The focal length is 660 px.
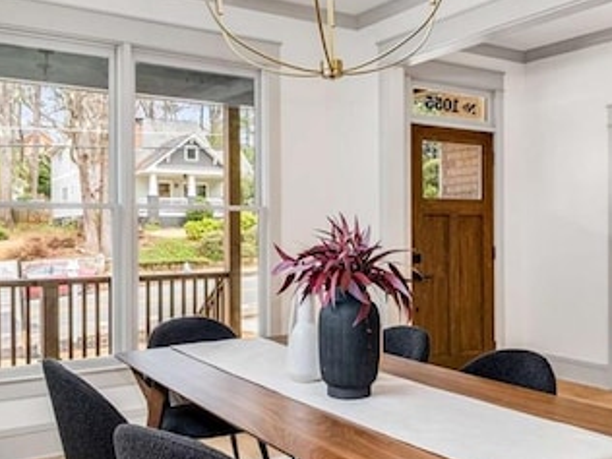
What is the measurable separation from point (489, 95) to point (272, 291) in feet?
8.93

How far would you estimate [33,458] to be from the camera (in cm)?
365

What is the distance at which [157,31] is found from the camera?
4.05 metres

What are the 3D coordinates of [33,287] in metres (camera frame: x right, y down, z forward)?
(-1.56, 0.33, 3.82)

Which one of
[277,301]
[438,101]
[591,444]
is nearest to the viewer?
[591,444]

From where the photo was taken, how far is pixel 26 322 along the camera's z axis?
3.83 meters

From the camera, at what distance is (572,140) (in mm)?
5404

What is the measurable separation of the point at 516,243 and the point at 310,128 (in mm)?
2280

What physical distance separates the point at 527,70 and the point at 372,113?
1.86 metres

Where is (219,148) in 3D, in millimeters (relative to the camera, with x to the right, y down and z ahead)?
(-567, -537, 4372)

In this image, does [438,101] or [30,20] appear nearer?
[30,20]

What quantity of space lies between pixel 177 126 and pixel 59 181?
80 cm

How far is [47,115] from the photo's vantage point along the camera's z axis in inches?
151

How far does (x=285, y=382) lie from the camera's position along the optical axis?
7.41 feet

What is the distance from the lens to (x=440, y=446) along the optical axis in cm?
156

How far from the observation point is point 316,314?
90.3 inches

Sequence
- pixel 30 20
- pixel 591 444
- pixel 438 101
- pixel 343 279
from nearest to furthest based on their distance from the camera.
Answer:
pixel 591 444 → pixel 343 279 → pixel 30 20 → pixel 438 101

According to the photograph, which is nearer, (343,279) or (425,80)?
(343,279)

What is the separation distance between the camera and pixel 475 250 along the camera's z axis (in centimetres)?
552

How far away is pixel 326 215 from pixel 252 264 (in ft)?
2.05

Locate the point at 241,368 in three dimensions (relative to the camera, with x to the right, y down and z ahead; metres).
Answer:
(-0.24, 0.53, 2.48)

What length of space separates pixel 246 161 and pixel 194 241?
0.65 meters

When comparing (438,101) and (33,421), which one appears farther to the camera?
(438,101)
